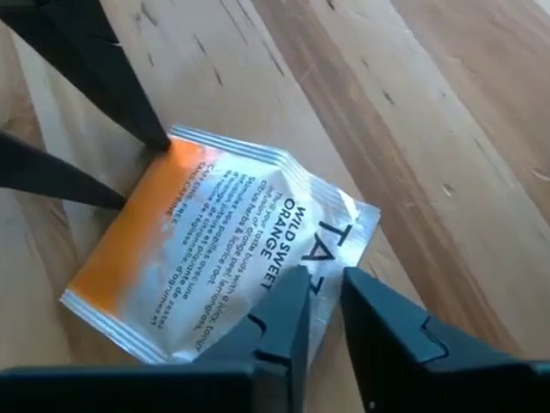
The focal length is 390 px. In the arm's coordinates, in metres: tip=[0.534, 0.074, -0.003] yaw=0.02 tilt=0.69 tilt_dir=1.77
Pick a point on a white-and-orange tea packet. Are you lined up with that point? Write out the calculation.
White-and-orange tea packet: pixel (215, 250)
Where the gripper would land if it went straight down: (333, 282)
Offset right in the picture ≈ -0.033 m
Offset up in the picture ≈ 0.009 m
Picture right, in the arm's axes = (cos(yaw), sin(yaw)) = (cos(0.02), sin(0.02)) = (1.000, 0.020)
Picture up, in the arm's axes = (-sin(yaw), cos(yaw)) = (-0.020, 1.000)
Move = offset right × picture right + offset up × picture up = -0.033 × (1.000, 0.020) + 0.009 × (-0.020, 1.000) = (-0.033, 0.008) m
Goal = tip + move = (0.534, 0.074) + (-0.033, 0.008) = (0.501, 0.082) m
Distance to move = √((-0.033)² + 0.008²) = 0.034 m
Lined up (within 0.02 m)? 0.034 ≥ 0.02, so no
